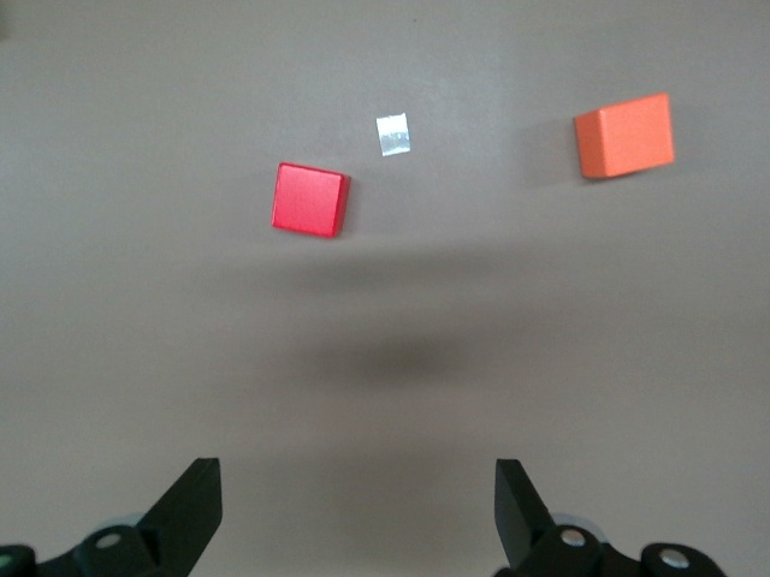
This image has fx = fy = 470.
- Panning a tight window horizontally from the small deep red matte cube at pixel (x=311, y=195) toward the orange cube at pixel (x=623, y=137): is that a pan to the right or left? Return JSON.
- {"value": "right"}
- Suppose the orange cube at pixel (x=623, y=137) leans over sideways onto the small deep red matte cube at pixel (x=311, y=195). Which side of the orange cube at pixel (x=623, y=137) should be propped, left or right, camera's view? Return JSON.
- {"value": "left"}
